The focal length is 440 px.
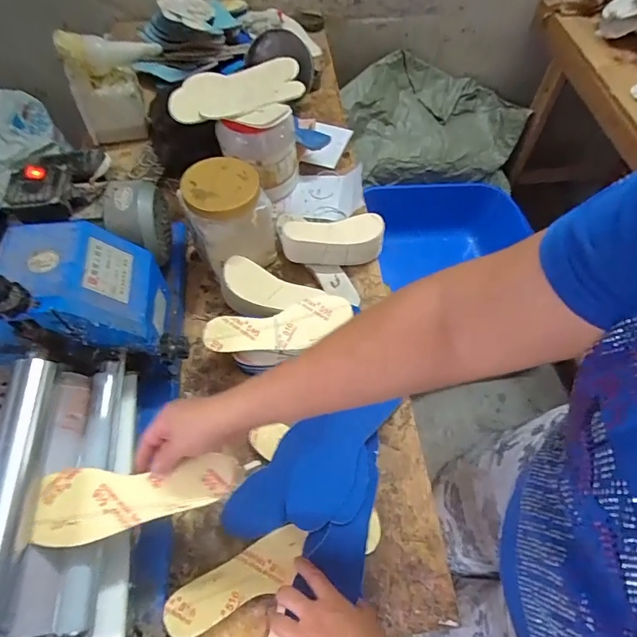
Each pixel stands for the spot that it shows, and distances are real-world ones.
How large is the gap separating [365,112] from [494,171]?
489 millimetres

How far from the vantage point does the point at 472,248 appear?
161.0cm

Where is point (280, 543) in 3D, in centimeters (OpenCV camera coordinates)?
(-4.8, 28.7, 56.5)

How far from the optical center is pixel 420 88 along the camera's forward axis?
1533mm

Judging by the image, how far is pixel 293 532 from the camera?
0.57 meters

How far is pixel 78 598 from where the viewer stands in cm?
45.0

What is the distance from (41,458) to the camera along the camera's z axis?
1.577 feet

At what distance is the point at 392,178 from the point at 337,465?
106.8cm

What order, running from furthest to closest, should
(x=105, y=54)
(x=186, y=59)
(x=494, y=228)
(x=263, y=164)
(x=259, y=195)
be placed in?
(x=494, y=228) → (x=186, y=59) → (x=105, y=54) → (x=263, y=164) → (x=259, y=195)

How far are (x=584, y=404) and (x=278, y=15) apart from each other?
1298 millimetres

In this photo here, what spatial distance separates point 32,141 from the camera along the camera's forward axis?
1.29 metres

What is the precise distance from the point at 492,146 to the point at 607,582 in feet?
5.11

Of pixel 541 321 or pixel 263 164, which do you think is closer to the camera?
pixel 541 321

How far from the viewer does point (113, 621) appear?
46.8 centimetres

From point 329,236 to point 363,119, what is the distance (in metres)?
0.78

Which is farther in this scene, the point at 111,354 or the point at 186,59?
the point at 186,59

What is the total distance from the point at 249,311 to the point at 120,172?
19.90 inches

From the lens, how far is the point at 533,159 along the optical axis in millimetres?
1534

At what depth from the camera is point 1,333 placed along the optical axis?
0.52 m

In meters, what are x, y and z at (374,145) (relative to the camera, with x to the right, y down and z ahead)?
(0.176, -0.546, 1.395)

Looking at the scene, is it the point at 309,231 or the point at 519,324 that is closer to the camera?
the point at 519,324

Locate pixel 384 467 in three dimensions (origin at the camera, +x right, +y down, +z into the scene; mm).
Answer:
(93, 210, 625)

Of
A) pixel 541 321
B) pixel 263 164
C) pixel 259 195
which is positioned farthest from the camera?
pixel 263 164
